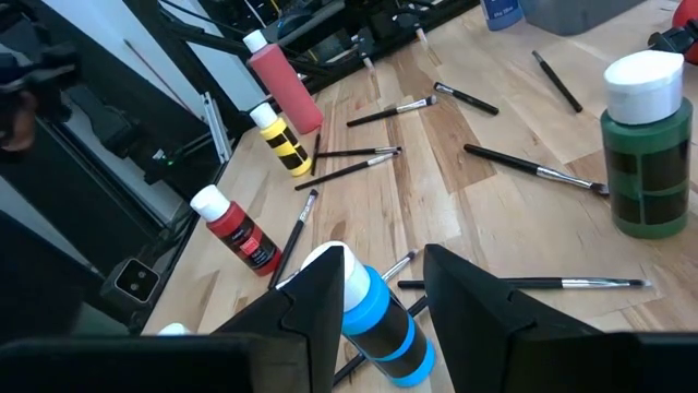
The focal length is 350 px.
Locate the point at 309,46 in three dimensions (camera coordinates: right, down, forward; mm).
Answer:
(-142, -452, 1057)

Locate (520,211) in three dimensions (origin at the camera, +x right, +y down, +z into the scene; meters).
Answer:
(0.120, 0.010, 0.257)

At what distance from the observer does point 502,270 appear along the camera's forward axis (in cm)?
23.0

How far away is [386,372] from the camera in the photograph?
0.194 m

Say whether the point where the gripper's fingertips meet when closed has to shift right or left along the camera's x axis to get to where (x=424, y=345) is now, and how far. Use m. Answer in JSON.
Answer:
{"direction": "right", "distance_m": 0.029}

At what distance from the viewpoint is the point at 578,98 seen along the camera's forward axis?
0.314m

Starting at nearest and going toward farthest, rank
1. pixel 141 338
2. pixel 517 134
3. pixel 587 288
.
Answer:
pixel 141 338 → pixel 587 288 → pixel 517 134

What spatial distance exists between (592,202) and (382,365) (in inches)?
6.81

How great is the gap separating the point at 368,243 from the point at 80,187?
2.580 m

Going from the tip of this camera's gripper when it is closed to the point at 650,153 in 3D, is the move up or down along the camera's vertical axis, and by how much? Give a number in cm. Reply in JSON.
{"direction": "up", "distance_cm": 3.9}

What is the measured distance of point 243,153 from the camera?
667 mm

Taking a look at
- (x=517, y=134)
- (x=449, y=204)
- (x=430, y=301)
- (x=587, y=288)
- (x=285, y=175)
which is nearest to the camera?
(x=430, y=301)

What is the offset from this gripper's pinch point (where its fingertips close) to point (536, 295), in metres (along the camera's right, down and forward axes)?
(0.096, 0.040, 0.099)

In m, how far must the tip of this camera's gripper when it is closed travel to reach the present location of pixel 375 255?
0.191

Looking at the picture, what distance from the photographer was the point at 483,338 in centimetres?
6.8

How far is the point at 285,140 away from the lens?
443 millimetres

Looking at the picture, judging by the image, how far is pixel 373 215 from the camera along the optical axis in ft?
1.111

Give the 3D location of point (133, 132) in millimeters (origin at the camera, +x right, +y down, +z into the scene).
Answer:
(-499, -144, 784)

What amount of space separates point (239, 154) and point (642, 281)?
632 mm

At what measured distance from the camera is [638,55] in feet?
0.528

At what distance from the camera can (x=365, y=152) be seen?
0.430 m

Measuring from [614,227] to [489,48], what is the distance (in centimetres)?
34.4

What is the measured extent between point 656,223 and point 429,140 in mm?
227

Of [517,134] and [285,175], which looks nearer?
[517,134]

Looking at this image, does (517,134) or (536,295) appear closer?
(536,295)

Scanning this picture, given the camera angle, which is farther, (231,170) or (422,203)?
(231,170)

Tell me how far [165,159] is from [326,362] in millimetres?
890
